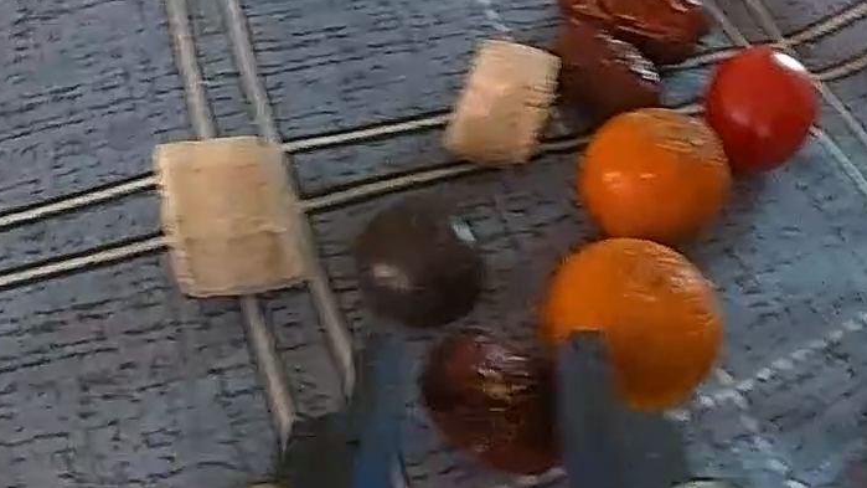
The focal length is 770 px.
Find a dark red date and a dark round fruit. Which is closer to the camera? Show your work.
Dark red date: pixel (493, 397), depth ≈ 12.0 cm
Dark round fruit: pixel (418, 265), depth ≈ 14.0 cm
Compare the depths: 12.0 < 14.0
Answer: dark red date
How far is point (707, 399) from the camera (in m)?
0.145
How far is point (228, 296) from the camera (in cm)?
14.6
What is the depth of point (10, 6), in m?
0.183
